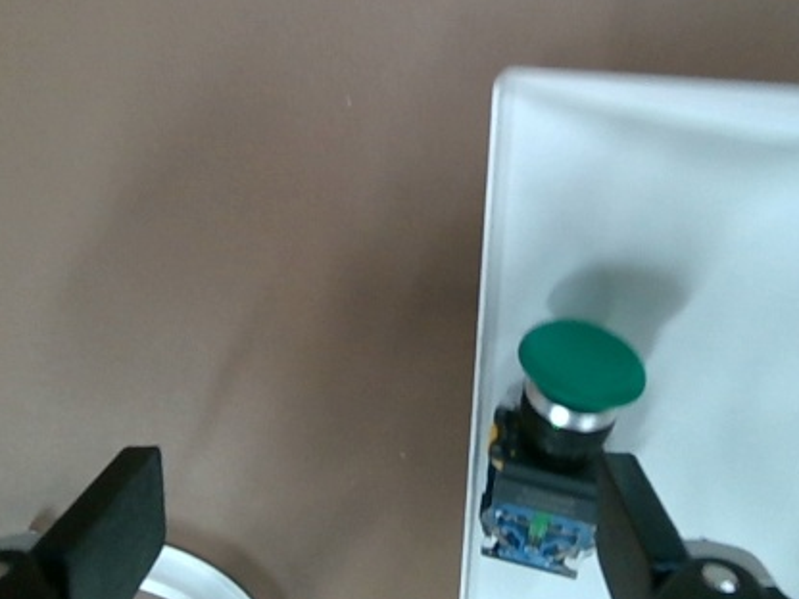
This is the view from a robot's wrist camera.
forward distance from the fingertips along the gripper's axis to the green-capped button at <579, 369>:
0.056 m.
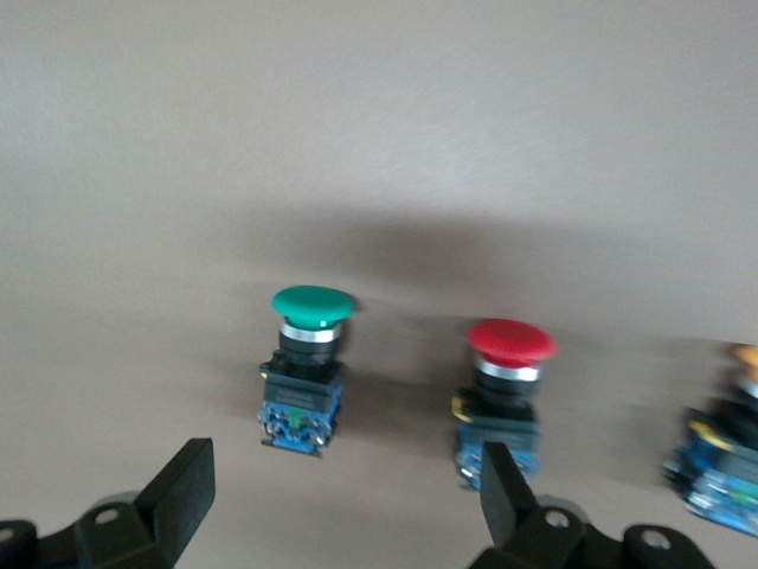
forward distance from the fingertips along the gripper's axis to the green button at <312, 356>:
0.055 m.
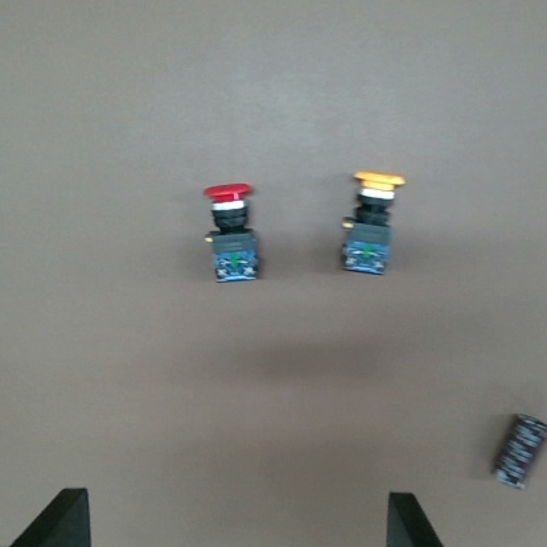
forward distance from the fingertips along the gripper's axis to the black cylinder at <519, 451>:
0.279 m.
